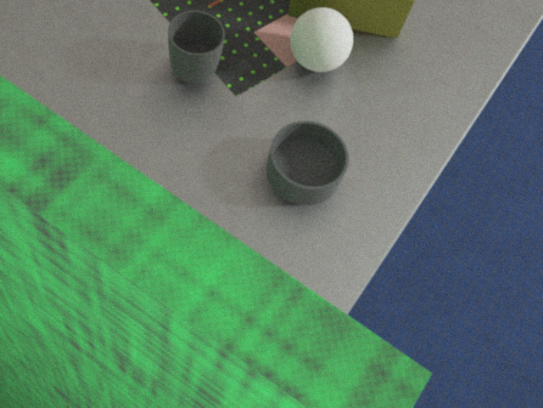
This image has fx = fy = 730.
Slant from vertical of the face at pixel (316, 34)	53 deg
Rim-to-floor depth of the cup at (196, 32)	40 mm
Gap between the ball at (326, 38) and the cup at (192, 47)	63 mm
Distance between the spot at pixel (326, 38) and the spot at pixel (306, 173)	119 mm
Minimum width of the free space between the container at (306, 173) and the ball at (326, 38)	61 mm
